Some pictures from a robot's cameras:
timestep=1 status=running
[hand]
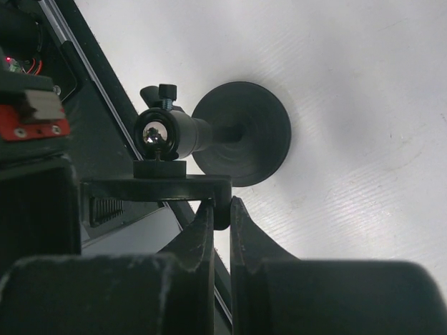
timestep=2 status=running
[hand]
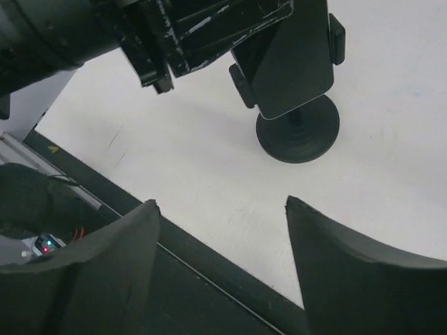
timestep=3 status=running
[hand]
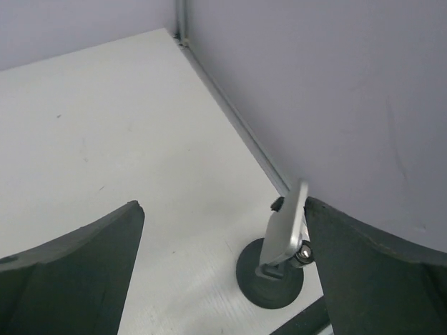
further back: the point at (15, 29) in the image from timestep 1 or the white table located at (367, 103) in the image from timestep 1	The point at (15, 29) in the image from timestep 1
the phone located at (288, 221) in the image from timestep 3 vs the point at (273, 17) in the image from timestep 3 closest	The phone located at (288, 221) in the image from timestep 3
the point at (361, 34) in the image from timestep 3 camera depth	12.3 inches
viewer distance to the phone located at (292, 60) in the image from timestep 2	8.8 inches
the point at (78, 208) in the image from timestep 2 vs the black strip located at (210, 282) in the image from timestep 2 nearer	The black strip located at (210, 282) in the image from timestep 2
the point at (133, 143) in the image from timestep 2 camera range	18.7 inches
